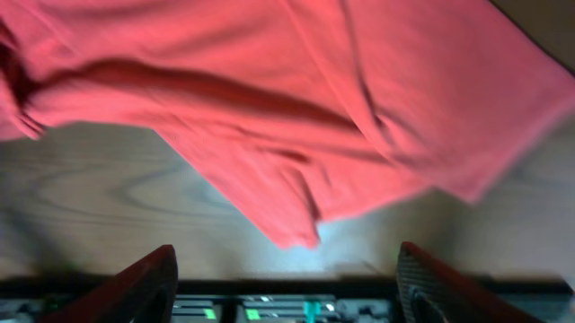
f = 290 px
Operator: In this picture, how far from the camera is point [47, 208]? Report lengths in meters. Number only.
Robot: 0.364
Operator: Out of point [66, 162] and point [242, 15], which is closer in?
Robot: point [242, 15]
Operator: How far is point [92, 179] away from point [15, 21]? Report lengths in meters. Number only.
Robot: 0.167
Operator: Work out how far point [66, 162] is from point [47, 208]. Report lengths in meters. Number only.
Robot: 0.088
